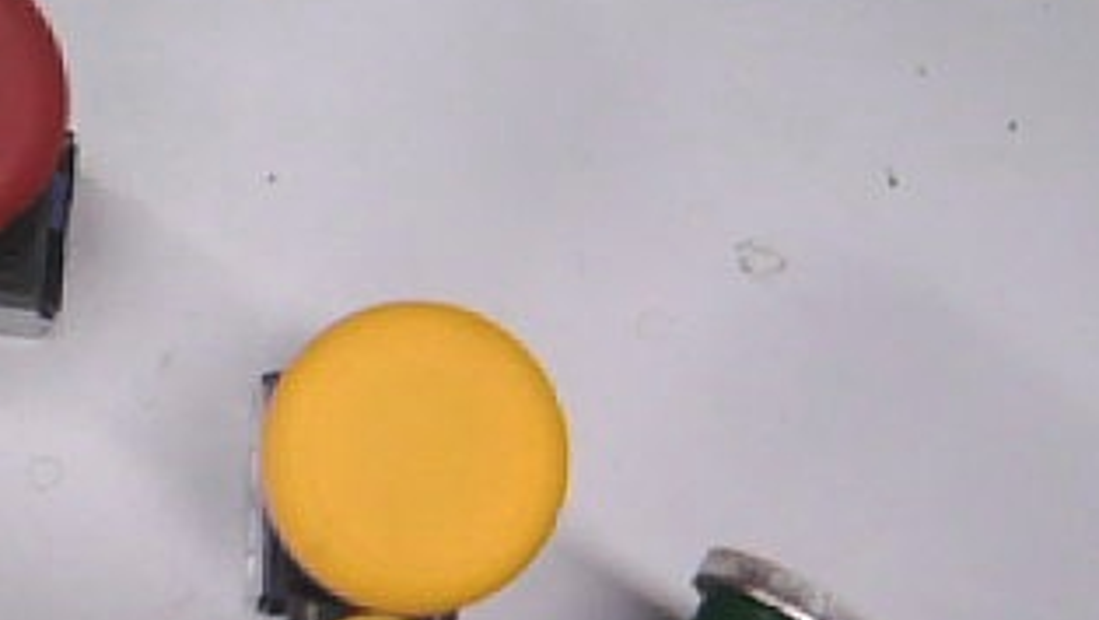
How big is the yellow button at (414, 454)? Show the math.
True size ≈ 3.9 cm
Endpoints: (414, 302), (414, 614)
Size in pixels = 614 − 302 = 312 px
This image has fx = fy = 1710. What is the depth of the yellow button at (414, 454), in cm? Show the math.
Depth = focal length × true size ÷ size in pixels = 1710 × 3.9 ÷ 312 = 21.4 cm
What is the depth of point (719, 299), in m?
0.301
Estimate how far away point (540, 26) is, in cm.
29.9
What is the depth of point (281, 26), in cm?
28.9
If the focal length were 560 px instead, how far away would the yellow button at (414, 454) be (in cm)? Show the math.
Depth = focal length × true size ÷ size in pixels = 560 × 3.9 ÷ 312 = 7.0 cm
